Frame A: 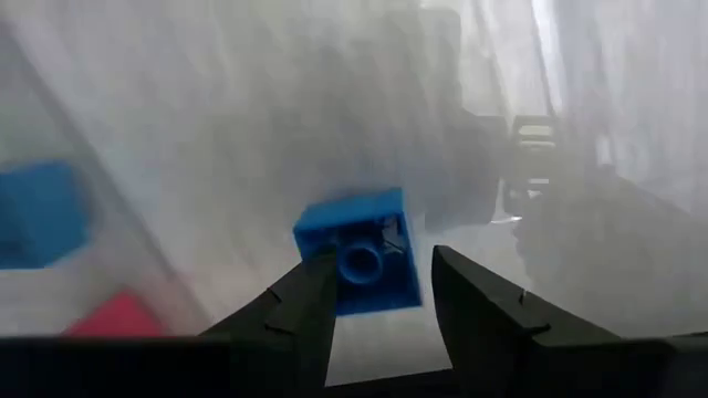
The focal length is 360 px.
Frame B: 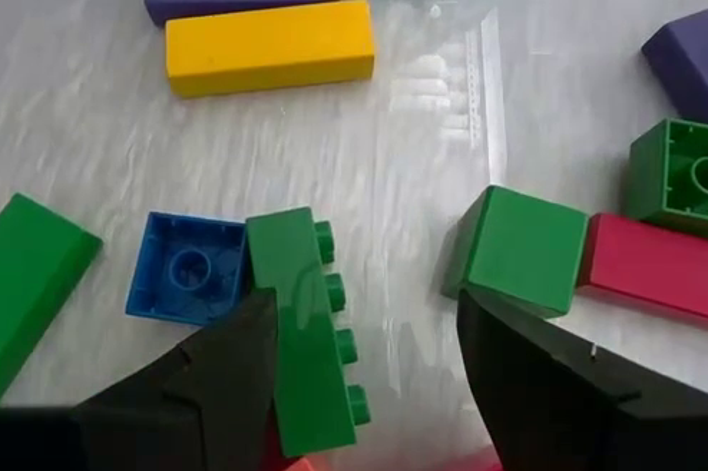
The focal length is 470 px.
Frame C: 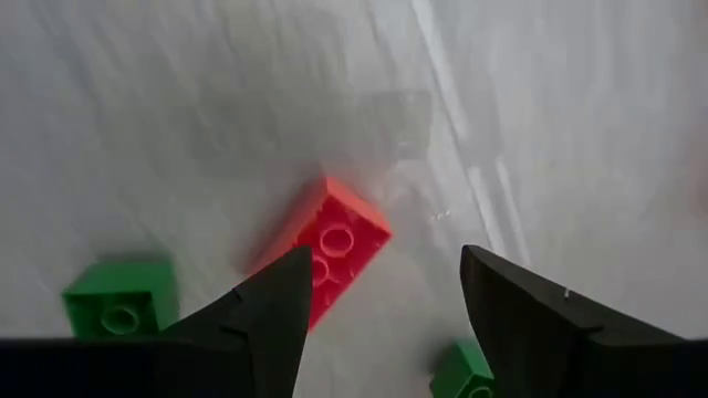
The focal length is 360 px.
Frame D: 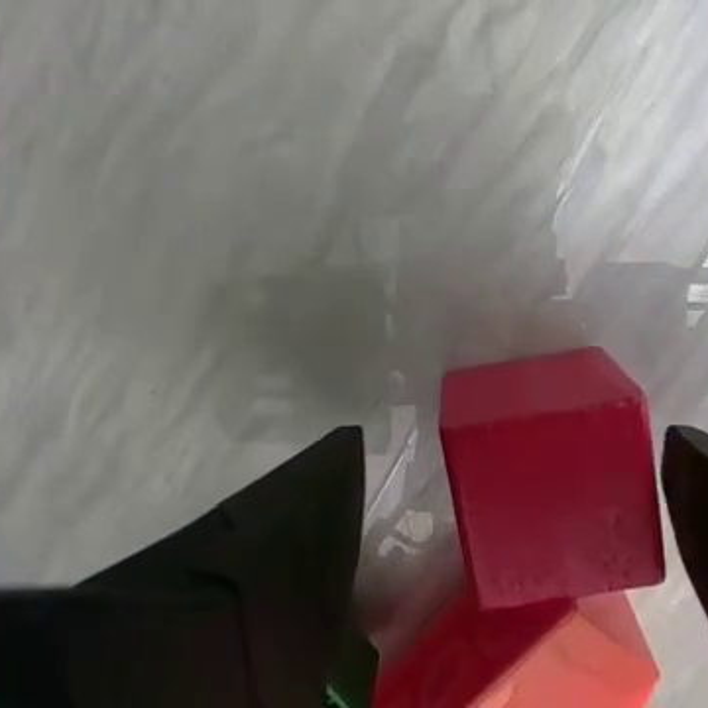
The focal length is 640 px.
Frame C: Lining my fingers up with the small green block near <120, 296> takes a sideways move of 101 mm to the left.
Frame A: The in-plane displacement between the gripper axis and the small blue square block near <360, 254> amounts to 9 mm to the left and 3 mm up.
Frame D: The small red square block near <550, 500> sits 92 mm from the camera.
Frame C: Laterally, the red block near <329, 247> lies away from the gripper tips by 20 mm to the left.
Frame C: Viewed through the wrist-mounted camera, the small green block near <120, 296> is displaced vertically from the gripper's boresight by 28 mm down.
